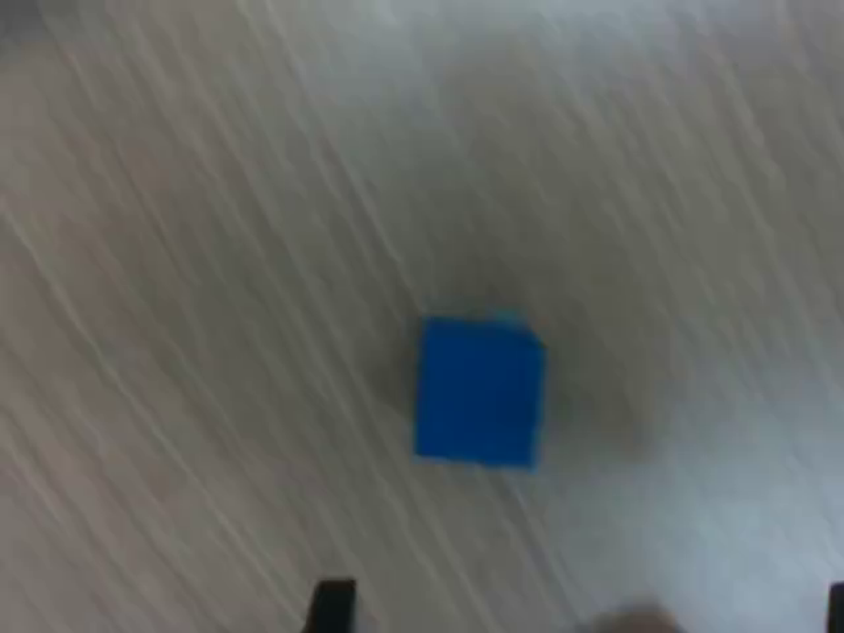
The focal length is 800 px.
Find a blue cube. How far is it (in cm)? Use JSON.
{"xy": [479, 389], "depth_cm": 16.3}
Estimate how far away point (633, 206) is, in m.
0.18
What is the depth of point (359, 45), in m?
0.18
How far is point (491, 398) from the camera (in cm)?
16.3
